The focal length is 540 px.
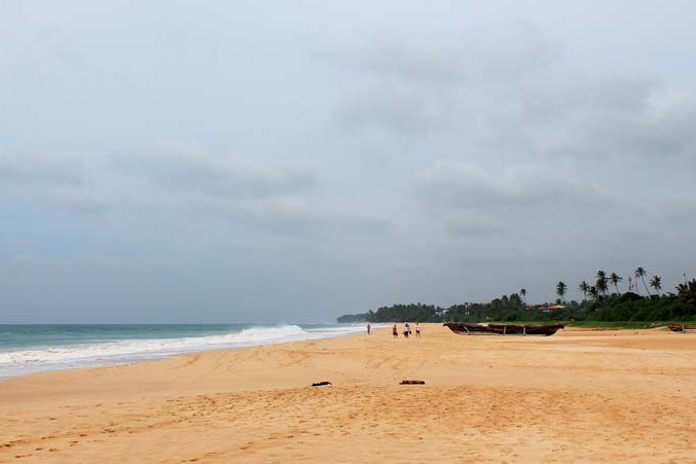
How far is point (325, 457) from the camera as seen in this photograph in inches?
324

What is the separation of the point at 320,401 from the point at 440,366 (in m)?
10.8

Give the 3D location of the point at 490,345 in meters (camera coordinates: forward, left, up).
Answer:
(42.34, -11.33, -8.99)

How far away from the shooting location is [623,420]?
10.8m

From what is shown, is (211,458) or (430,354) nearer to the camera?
(211,458)

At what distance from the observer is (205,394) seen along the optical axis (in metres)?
15.4

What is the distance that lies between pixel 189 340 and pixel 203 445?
58.2m

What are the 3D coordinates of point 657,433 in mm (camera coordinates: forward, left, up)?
(9555, -5596, -3648)

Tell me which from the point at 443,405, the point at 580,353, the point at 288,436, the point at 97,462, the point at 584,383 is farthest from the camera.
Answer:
the point at 580,353

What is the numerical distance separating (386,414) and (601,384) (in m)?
8.60

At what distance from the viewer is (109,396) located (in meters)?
15.7

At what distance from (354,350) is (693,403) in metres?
24.1

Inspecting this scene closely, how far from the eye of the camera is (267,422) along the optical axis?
11.0 m

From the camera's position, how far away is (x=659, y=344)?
38.9m

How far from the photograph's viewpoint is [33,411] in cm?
1295

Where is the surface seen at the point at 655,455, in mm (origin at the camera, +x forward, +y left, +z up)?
(8004, -4661, -3386)

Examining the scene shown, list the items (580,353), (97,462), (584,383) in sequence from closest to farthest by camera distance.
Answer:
(97,462), (584,383), (580,353)

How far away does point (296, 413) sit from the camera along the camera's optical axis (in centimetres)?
1192

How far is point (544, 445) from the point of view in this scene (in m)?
8.75

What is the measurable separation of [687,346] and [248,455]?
118 ft

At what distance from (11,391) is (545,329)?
59.2 meters

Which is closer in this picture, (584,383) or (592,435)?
(592,435)

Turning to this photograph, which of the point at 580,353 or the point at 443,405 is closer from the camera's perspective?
the point at 443,405
